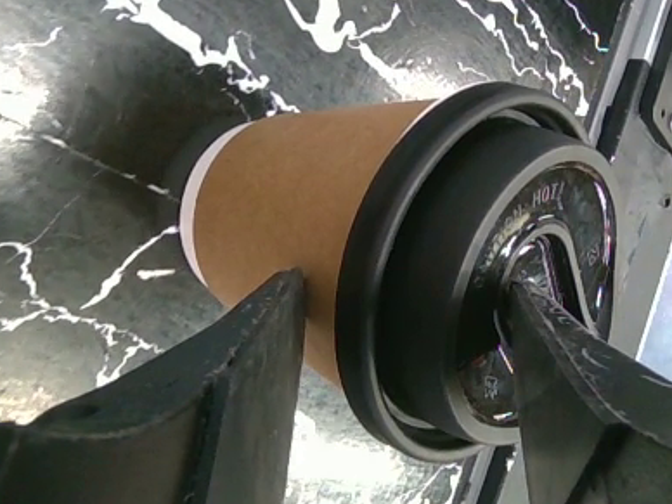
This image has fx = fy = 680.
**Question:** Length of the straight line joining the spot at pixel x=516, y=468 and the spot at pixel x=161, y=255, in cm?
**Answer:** Estimated: 25.5 centimetres.

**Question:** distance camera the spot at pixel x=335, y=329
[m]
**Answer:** Roughly 0.136 metres from the viewpoint.

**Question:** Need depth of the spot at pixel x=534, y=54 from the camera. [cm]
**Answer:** Approximately 31.0 centimetres.

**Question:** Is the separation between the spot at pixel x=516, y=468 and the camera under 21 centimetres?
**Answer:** no

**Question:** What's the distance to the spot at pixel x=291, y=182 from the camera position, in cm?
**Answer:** 15.9 centimetres or so.

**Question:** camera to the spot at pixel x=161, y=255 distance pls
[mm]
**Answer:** Approximately 206 millimetres.

